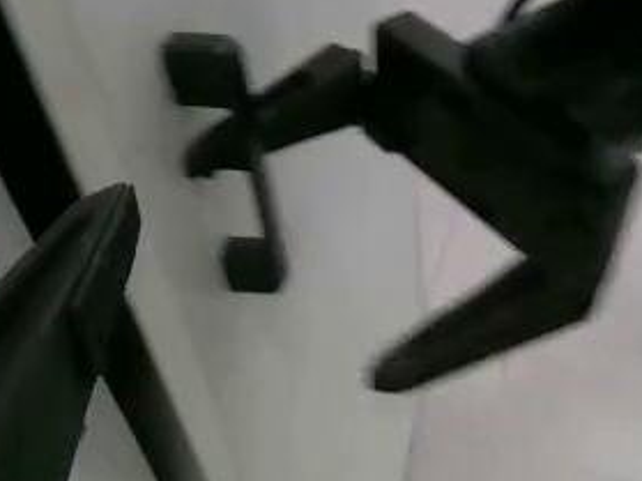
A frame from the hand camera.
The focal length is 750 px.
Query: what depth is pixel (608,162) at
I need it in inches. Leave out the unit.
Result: 9.0
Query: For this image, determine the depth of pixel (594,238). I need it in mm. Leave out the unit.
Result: 228
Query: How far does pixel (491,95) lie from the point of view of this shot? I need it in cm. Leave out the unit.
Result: 23.5
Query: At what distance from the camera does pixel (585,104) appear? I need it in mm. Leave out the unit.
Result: 233
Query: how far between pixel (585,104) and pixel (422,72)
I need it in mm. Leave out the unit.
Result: 54
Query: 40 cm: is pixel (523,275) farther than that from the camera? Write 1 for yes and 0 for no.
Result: 0
